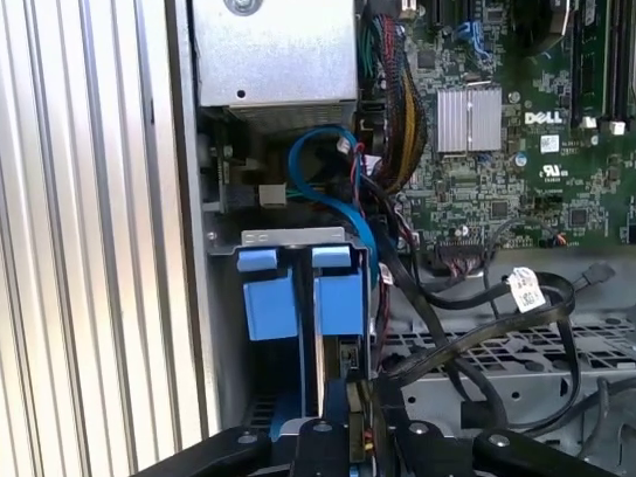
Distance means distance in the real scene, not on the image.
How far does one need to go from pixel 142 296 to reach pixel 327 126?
21.5 centimetres

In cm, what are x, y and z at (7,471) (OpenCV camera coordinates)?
(-26.0, 19.6, 37.9)

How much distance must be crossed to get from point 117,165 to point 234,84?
210 millimetres

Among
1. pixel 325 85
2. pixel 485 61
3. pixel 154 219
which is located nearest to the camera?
pixel 325 85

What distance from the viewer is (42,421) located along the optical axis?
0.375 metres

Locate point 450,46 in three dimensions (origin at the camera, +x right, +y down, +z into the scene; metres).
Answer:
(0.090, -0.131, 0.317)

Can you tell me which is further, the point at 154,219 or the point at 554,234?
the point at 154,219

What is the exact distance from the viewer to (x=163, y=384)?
370 millimetres

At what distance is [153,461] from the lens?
1.236ft

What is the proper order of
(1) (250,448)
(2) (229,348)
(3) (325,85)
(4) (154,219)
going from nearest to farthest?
(1) (250,448) → (3) (325,85) → (2) (229,348) → (4) (154,219)

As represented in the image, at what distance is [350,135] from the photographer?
0.799 ft

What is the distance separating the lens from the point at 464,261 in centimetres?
32.9

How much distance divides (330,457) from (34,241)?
34.8cm

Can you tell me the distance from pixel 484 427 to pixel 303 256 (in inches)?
6.16

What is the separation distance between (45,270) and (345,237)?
278mm

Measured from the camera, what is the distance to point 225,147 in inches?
8.32

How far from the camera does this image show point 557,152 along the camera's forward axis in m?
0.325

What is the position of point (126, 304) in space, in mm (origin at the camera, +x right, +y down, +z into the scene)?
(-151, 52, 364)

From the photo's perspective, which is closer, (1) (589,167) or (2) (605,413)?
(2) (605,413)

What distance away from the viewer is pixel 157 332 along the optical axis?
1.199ft

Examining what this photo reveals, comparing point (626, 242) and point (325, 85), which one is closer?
point (325, 85)

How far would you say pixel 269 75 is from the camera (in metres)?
0.182

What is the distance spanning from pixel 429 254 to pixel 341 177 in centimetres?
10.3
